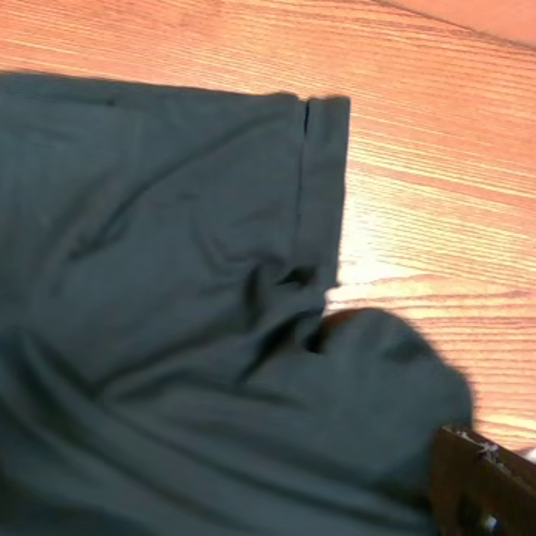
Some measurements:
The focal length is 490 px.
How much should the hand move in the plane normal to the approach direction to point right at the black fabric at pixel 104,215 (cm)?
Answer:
7.8 centimeters left, 6.1 centimeters down
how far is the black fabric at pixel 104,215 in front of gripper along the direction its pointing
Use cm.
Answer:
30.0 centimeters
